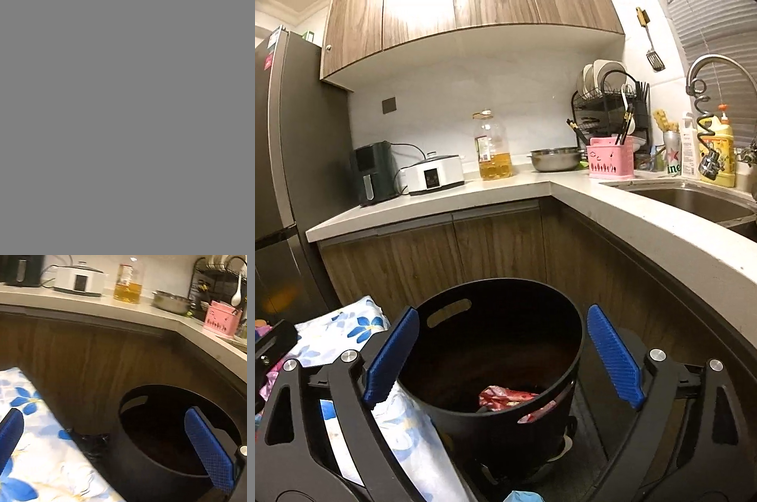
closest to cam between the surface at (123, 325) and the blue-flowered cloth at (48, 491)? The blue-flowered cloth at (48, 491) is in front.
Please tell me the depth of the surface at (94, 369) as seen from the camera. That's 84.1 centimetres.
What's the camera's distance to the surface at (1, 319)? Close to 65.0 centimetres.
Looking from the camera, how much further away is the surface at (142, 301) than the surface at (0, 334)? I'd say 55.8 centimetres.
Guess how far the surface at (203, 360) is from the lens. Around 64.4 centimetres.
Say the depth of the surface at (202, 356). About 64.9 centimetres.
